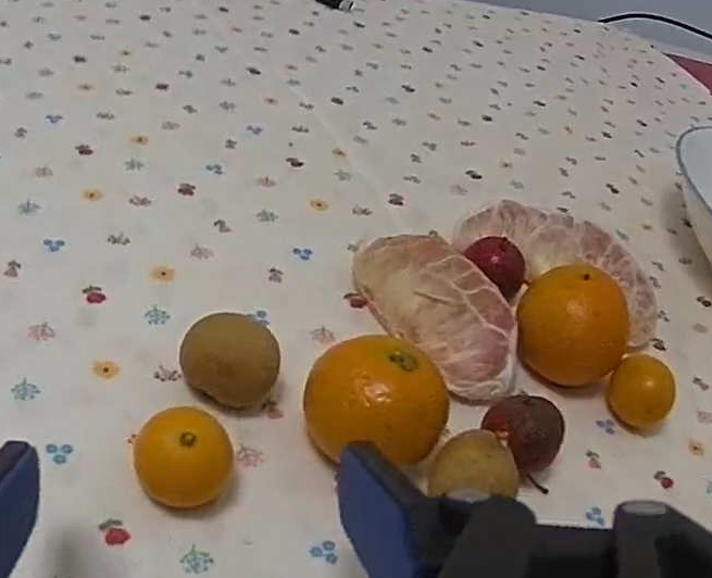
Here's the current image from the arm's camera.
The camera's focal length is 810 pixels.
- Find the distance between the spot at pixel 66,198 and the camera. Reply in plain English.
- In camera coordinates, the spot at pixel 66,198 has a depth of 277 mm.
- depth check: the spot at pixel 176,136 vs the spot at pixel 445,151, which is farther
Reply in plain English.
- Of the spot at pixel 176,136 and the spot at pixel 445,151, the more distant from the viewpoint is the spot at pixel 445,151.
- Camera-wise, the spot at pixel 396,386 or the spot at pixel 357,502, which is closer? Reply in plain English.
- Comparing the spot at pixel 396,386 with the spot at pixel 357,502, the nearer to the camera is the spot at pixel 357,502.
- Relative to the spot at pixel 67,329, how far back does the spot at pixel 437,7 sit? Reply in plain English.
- Relative to the camera, the spot at pixel 437,7 is deeper than the spot at pixel 67,329 by 343 mm.
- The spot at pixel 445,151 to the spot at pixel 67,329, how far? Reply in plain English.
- The direct distance between the spot at pixel 445,151 and the spot at pixel 67,329 works out to 216 mm.
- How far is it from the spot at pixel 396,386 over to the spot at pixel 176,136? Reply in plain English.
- The spot at pixel 396,386 and the spot at pixel 176,136 are 174 mm apart.
